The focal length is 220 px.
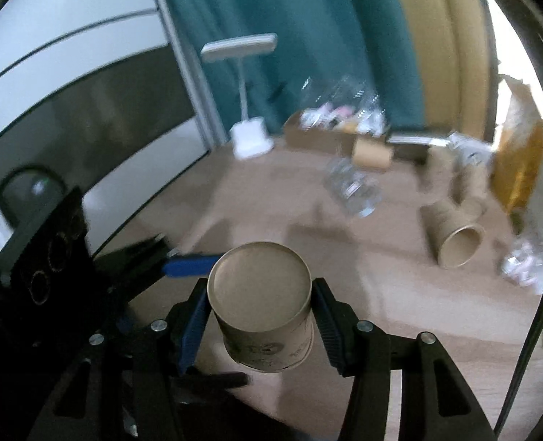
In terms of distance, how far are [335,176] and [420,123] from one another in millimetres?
285

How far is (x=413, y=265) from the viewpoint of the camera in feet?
0.86

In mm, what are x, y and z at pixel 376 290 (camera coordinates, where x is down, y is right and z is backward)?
(87, 133, -253)

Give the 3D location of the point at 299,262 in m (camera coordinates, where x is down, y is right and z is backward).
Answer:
(0.022, 0.015, -0.116)

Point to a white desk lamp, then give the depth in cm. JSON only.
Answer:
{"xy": [251, 140], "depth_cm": 59.1}

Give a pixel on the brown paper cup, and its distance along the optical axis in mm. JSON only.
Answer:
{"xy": [263, 310], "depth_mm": 96}

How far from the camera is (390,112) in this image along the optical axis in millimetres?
435

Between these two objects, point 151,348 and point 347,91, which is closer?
point 151,348

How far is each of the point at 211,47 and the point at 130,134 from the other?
279 mm

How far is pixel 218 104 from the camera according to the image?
63.9 centimetres

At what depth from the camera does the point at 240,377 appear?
0.319ft

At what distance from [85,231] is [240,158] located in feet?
1.71

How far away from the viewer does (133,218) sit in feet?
1.61

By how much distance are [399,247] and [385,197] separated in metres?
0.12

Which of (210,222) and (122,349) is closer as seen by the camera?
(122,349)

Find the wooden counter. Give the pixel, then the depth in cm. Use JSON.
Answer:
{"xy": [392, 306], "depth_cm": 23.0}

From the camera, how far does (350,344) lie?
6.9 centimetres

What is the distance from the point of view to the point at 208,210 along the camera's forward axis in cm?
44.6

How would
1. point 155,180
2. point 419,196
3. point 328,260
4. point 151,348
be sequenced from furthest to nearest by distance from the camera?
1. point 155,180
2. point 419,196
3. point 328,260
4. point 151,348

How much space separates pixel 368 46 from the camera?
38.3 cm
